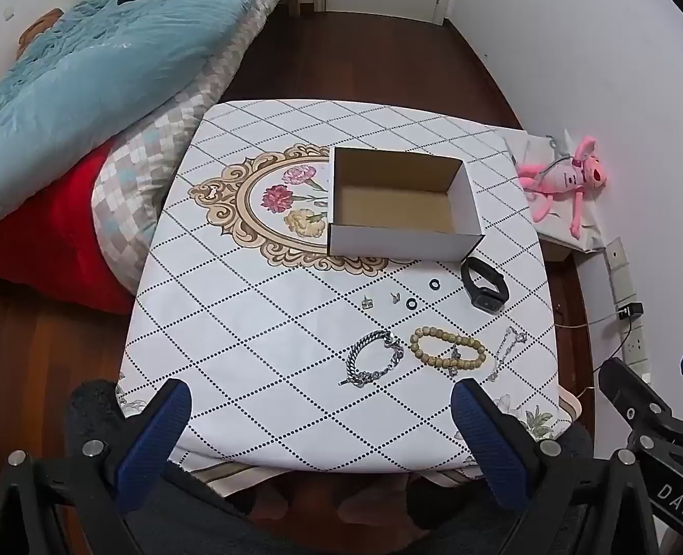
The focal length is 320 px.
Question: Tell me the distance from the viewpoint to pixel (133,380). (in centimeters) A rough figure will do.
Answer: Roughly 30 cm.

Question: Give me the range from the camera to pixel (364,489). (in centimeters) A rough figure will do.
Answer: About 57 cm from the camera.

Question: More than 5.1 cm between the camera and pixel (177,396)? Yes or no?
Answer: yes

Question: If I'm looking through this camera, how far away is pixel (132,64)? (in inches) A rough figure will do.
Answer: The camera is 14 in from pixel (132,64).

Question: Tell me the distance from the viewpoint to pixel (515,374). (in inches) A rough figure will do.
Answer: That's 13 in.

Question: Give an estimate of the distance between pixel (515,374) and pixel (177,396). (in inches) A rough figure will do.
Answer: Roughly 15 in.

